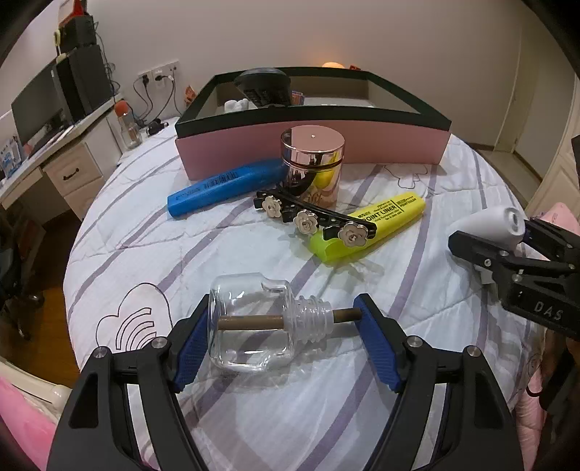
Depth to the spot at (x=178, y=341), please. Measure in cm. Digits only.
7.1

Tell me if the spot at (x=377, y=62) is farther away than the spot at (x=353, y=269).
Yes

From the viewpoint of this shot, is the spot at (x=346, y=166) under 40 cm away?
Yes

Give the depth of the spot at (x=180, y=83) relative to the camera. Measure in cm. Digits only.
89.8

